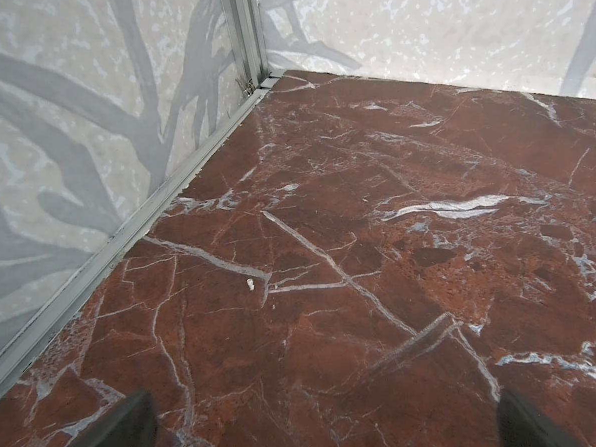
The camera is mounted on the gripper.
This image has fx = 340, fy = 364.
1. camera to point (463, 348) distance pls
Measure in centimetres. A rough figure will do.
18 centimetres
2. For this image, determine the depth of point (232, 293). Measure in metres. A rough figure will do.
0.22 metres
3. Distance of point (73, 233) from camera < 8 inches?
no
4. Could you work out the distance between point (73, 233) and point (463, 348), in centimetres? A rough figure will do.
31 centimetres
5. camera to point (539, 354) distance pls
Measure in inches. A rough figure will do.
7 inches
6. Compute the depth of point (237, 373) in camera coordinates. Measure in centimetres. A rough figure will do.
19 centimetres
